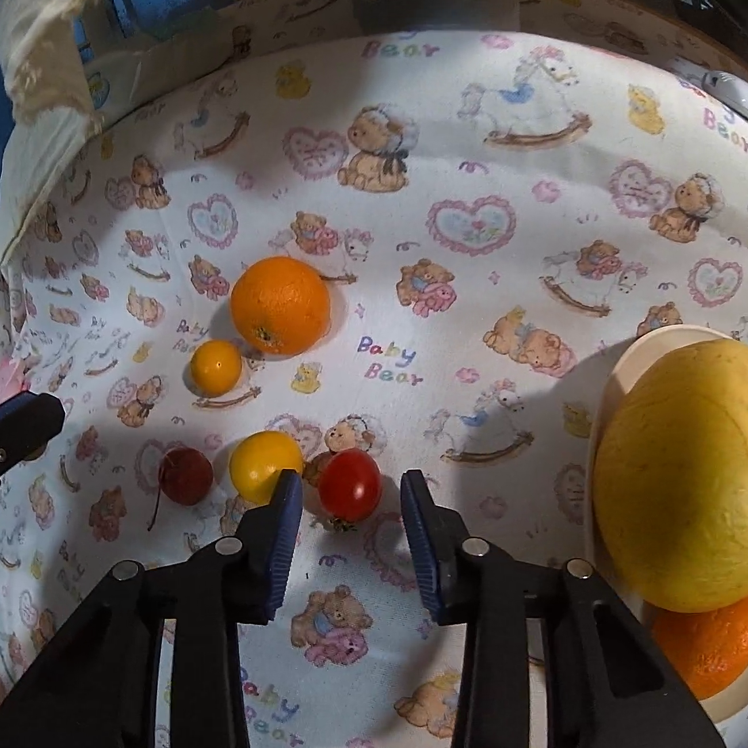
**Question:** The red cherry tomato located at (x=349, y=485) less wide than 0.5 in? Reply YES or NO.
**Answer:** NO

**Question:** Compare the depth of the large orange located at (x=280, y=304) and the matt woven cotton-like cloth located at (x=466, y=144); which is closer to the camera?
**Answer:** The matt woven cotton-like cloth, by the look of it.

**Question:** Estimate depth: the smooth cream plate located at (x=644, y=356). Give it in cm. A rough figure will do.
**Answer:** Approximately 12 cm.

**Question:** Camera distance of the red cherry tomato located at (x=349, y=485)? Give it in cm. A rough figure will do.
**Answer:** The depth is 12 cm.

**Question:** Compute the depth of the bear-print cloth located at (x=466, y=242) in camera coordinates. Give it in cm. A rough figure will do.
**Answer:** I'd estimate 14 cm.

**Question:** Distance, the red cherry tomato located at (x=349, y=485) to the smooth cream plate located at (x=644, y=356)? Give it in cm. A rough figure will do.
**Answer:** About 14 cm, straight-line.

